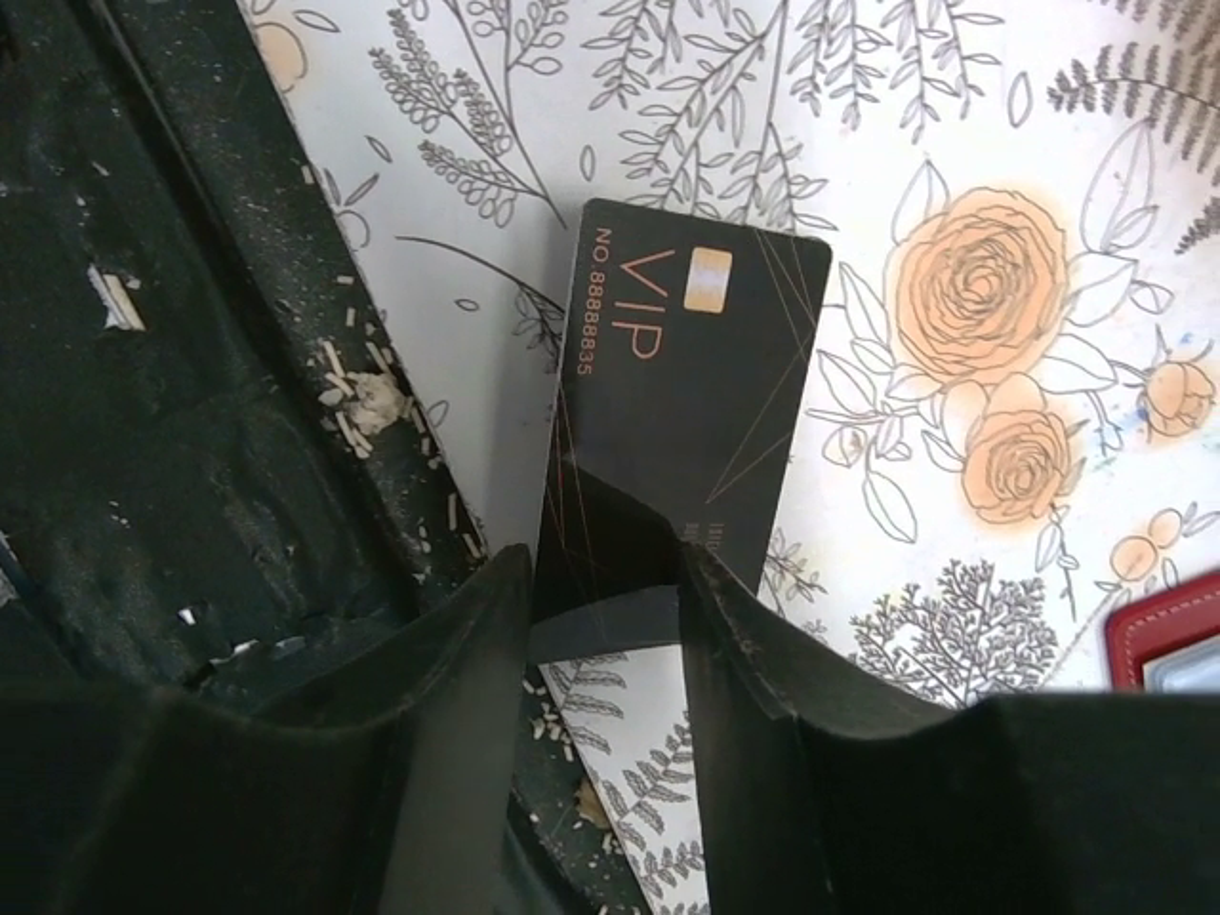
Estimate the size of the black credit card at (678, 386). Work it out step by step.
True size ~ 6.9 cm
Opposite edges: (641, 587), (709, 222)
Apparent size = sqrt((709 - 641)**2 + (587 - 222)**2) = 371 px
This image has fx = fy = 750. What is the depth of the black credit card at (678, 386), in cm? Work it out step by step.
Depth = focal length * true size / apparent size = 750 * 6.9 / 371 = 13.9 cm
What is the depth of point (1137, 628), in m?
0.18
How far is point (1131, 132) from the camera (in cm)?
14.7
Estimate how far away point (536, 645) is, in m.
0.15
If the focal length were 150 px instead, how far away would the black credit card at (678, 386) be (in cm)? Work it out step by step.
Depth = focal length * true size / apparent size = 150 * 6.9 / 371 = 2.8 cm
